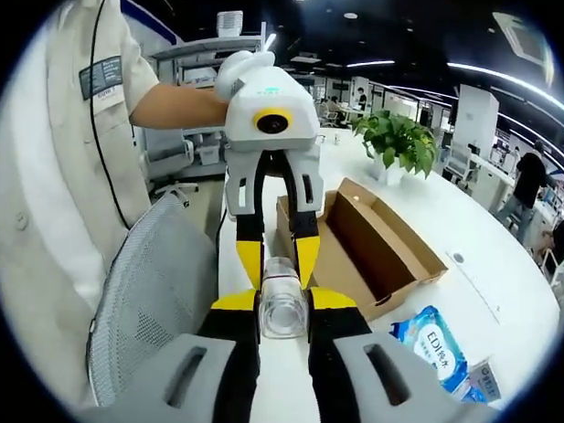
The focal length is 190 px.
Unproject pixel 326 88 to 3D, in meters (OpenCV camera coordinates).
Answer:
(1.533, -4.230, 5.503)

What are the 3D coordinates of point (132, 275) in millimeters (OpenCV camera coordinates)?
(-202, 88, 190)

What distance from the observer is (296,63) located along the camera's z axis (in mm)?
5045

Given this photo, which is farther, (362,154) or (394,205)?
(362,154)

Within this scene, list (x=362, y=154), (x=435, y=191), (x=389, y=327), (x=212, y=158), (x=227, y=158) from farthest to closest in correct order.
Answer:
1. (x=212, y=158)
2. (x=362, y=154)
3. (x=435, y=191)
4. (x=389, y=327)
5. (x=227, y=158)

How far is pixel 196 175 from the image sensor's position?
241.0cm

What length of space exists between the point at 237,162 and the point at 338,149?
3.470 feet

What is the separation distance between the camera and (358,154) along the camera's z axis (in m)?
1.021

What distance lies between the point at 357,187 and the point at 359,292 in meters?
0.273

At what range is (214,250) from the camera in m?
0.404

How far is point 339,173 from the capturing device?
773 mm

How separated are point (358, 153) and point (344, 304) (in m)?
1.125

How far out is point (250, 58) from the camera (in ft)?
0.377

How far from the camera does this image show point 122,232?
20.1cm

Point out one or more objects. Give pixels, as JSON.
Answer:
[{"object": "blue tissue pack", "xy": [436, 346]}, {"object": "white table", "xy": [503, 291]}]

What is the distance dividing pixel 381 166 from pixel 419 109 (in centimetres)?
613.7

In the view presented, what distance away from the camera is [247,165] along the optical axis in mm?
165

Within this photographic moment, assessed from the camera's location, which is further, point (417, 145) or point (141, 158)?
point (141, 158)
